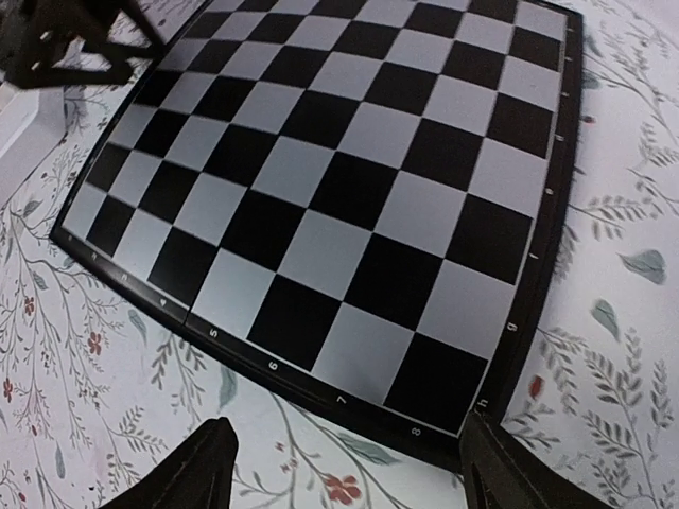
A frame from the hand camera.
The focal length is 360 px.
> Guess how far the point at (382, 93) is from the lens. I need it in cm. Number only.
18.2
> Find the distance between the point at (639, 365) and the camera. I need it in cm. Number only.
12.7
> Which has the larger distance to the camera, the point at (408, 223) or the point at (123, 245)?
point at (123, 245)
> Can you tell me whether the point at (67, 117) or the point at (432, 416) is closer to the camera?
point at (432, 416)
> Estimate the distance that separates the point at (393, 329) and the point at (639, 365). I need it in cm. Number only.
12.5
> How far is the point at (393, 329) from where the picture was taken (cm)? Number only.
14.8
